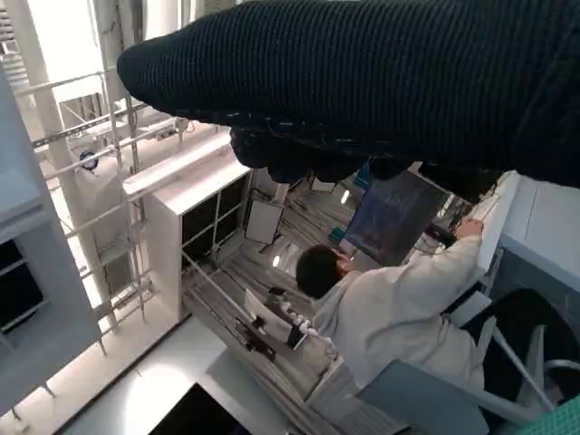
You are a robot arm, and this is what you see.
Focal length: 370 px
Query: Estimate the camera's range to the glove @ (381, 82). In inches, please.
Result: 2.3 in.
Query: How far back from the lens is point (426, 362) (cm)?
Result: 100.2 cm.
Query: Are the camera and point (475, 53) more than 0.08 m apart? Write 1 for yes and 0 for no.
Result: 0
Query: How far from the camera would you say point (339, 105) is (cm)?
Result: 6.4 cm.
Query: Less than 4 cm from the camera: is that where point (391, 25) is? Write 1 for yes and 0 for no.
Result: 0
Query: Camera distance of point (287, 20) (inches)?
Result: 2.5 in.
